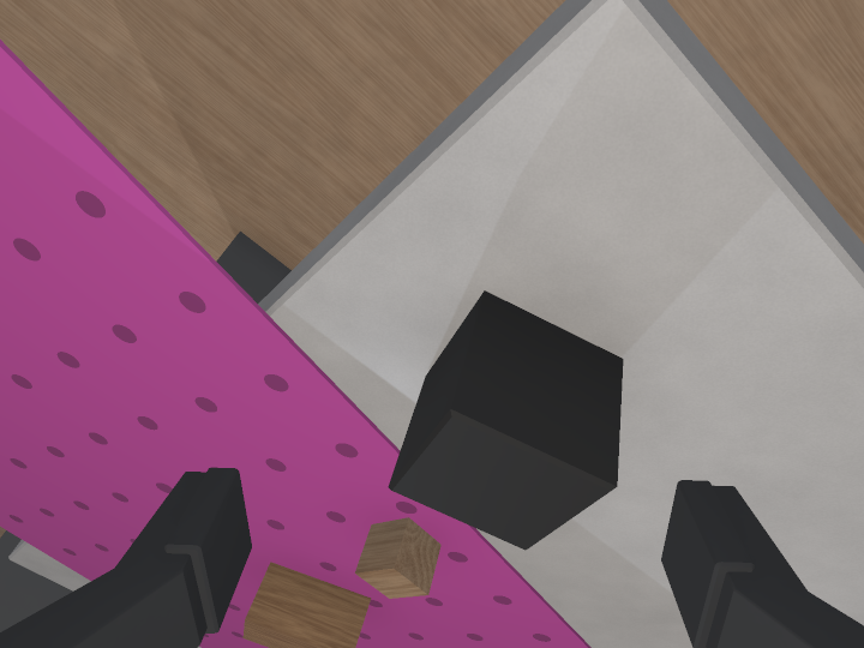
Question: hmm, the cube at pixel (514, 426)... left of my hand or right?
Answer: right

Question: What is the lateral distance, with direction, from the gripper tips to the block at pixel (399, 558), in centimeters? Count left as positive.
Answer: 2.5

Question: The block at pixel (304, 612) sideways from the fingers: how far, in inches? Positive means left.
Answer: 3.5

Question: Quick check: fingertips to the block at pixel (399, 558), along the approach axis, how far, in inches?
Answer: 4.8

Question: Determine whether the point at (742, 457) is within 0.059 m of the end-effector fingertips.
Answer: No

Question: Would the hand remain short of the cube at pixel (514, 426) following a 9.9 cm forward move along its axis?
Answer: No

